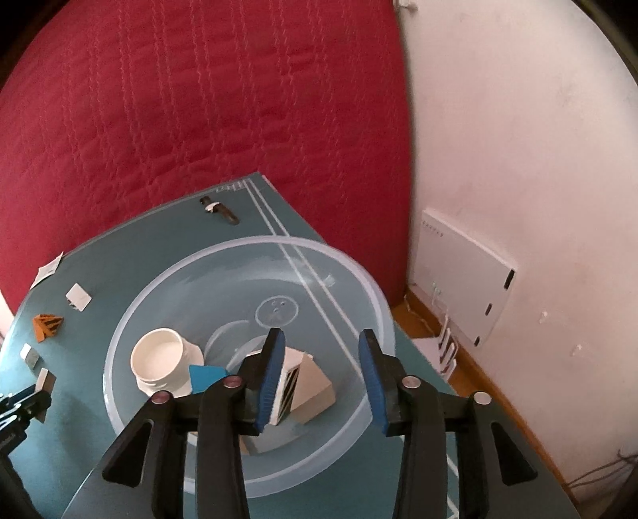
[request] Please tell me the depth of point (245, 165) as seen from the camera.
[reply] Approximately 55 cm
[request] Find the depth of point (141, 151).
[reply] Approximately 43 cm
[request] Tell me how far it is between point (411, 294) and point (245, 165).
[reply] Approximately 81 cm
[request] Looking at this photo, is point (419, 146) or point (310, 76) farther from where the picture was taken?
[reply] Point (419, 146)
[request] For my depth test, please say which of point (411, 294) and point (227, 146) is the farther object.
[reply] Point (411, 294)
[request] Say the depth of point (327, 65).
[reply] Approximately 47 cm
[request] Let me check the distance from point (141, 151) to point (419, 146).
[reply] Approximately 80 cm
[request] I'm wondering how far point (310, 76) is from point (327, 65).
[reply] Approximately 6 cm
